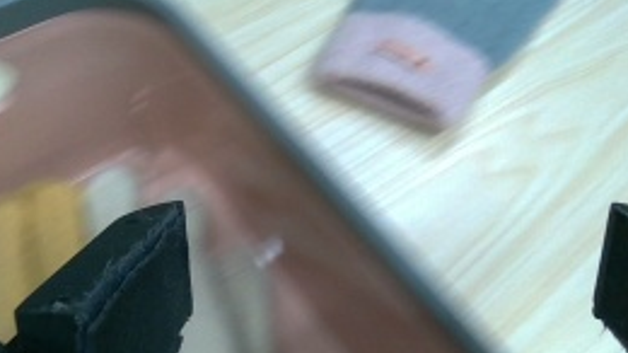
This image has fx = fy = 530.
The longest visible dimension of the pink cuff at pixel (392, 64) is 8.0 centimeters.
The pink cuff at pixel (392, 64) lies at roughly 25.9 centimeters from the camera.
